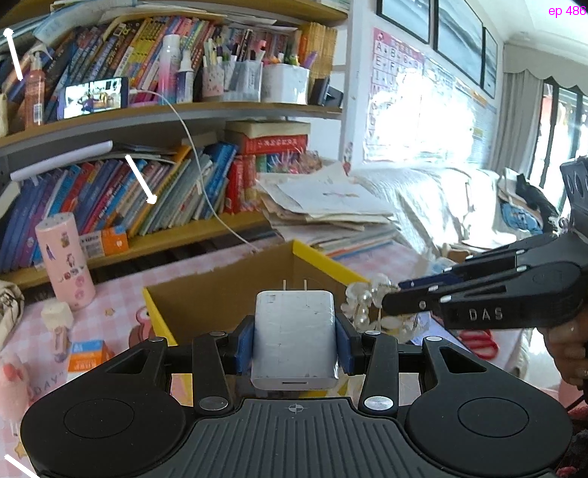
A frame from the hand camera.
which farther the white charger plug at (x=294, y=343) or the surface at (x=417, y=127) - the surface at (x=417, y=127)
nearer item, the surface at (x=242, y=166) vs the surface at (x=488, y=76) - the surface at (x=242, y=166)
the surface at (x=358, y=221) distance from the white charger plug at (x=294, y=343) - 20 inches
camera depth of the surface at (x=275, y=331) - 5 inches
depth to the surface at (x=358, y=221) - 24 inches
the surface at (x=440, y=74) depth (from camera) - 57 inches
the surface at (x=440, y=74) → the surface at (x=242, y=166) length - 64 inches
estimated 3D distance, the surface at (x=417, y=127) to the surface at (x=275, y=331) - 68 inches
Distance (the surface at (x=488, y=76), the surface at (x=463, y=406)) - 126 inches
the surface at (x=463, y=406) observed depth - 2 inches
